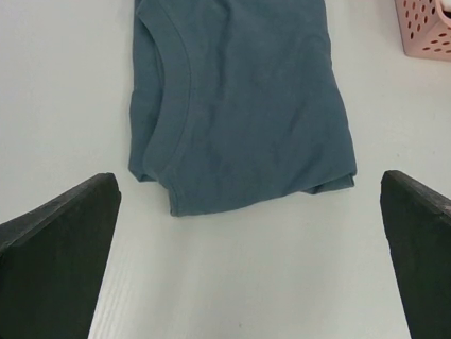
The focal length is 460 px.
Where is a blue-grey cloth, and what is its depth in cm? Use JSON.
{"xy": [242, 141], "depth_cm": 42.0}
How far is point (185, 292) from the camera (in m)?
0.384
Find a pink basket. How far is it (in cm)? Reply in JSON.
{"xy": [445, 38], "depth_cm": 49.4}
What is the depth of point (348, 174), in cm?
42.6
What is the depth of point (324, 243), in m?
0.426
